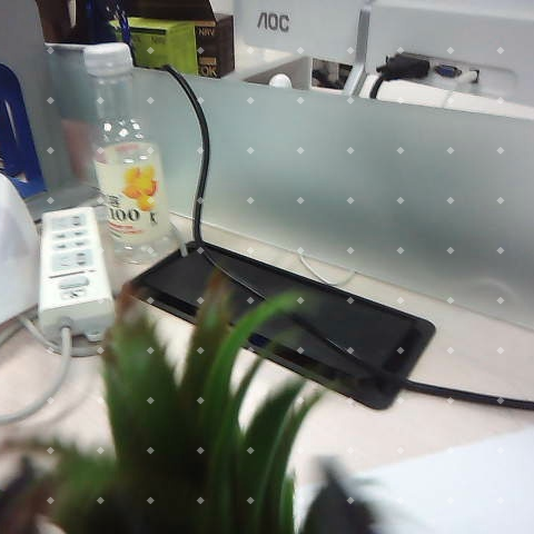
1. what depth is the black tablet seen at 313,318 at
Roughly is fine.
Depth: 430mm.
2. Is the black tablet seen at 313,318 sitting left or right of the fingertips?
Looks like right.
